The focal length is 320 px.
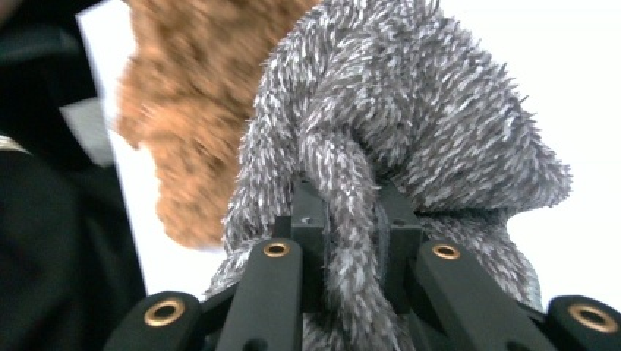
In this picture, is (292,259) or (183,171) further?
(183,171)

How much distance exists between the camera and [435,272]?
0.06 meters

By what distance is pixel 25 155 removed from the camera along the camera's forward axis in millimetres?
357

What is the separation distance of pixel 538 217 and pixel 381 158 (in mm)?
159

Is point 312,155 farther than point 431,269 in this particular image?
Yes

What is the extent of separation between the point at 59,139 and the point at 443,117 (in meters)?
0.59

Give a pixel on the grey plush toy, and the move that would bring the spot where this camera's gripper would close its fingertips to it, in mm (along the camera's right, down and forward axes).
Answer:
(410, 139), offset (20, -19, -23)

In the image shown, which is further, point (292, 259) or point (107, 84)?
point (107, 84)

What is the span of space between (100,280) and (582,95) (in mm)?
424

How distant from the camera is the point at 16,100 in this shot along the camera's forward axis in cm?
42.7

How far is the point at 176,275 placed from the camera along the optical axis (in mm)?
217

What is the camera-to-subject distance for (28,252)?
10.93 inches

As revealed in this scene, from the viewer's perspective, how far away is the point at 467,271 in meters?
0.06

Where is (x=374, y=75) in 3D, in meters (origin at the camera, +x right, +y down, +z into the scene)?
(0.018, -0.028, 0.086)

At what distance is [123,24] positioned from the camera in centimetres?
45.1

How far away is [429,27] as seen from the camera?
88 mm

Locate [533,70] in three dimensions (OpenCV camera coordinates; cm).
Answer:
(18.1, -8.5, 25.3)

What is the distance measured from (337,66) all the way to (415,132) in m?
0.03
